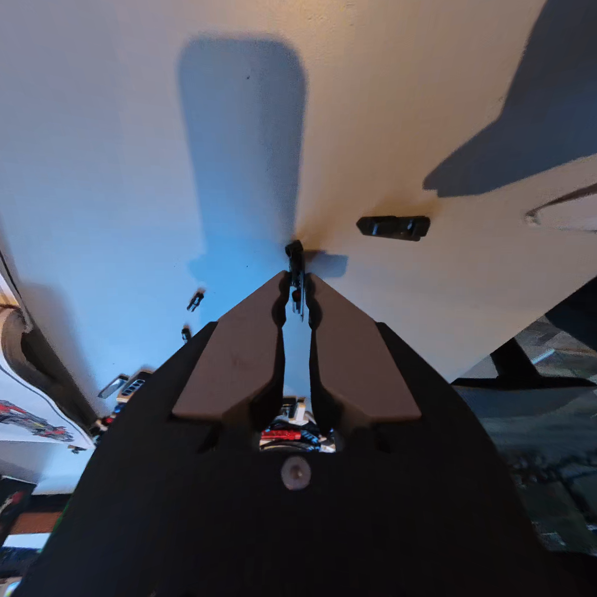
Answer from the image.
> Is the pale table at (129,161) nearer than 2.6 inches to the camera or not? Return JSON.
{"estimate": false}
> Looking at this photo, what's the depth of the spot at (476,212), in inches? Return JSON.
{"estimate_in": 5.7}
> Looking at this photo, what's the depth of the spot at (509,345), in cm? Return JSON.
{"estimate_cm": 43.0}
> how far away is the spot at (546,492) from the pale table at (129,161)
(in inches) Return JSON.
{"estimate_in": 184.0}
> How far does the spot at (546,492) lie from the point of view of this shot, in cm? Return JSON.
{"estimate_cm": 290.5}
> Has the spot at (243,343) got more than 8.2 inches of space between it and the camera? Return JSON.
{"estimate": false}
